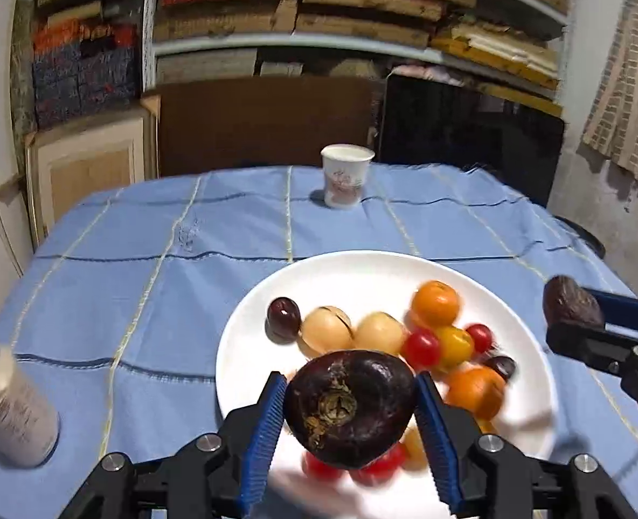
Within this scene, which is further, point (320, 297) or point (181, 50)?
point (181, 50)

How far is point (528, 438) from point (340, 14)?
1386 millimetres

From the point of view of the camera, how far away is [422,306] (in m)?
0.265

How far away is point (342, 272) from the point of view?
1.035 ft

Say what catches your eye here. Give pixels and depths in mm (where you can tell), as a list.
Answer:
- dark brown water chestnut (351, 418)
- white plate (354, 266): 320 mm
- drink can (4, 402)
- blue checked cloth (165, 293): 316 mm
- paper cup (346, 177): 457 mm

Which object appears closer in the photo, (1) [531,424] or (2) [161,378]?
(1) [531,424]

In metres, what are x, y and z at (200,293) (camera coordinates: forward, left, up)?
(0.317, 0.120, -0.032)

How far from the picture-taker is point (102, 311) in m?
0.286

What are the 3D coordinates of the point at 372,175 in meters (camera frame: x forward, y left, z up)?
(0.611, -0.098, 0.161)

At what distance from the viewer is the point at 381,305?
0.303 meters

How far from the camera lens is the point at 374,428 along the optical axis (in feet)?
0.332

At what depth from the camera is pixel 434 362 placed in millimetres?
214

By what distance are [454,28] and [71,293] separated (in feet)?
5.188

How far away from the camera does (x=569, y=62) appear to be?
1167 millimetres

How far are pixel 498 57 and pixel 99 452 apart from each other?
1688 millimetres

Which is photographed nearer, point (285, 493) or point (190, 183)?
point (285, 493)

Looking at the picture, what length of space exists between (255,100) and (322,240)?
38.06 inches

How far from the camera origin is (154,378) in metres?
0.232
